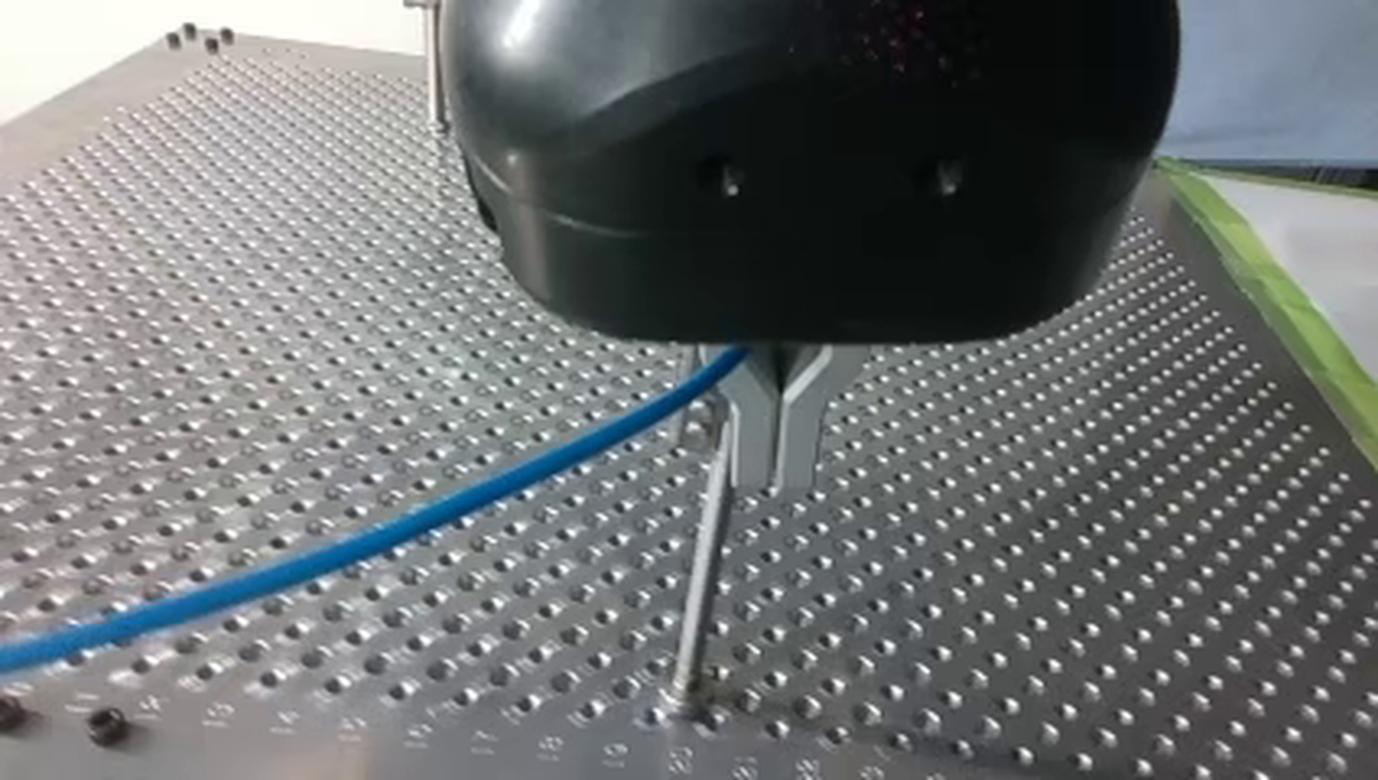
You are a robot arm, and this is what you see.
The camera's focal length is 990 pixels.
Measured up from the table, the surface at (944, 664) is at 0.0 centimeters.
